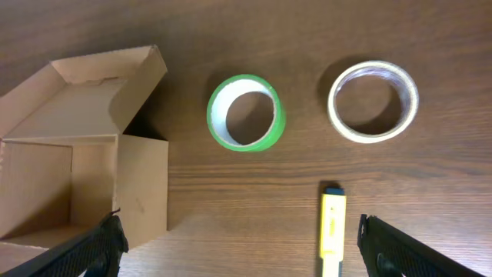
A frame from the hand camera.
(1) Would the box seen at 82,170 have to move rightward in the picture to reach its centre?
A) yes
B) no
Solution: A) yes
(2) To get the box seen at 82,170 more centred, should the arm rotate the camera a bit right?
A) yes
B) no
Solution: B) no
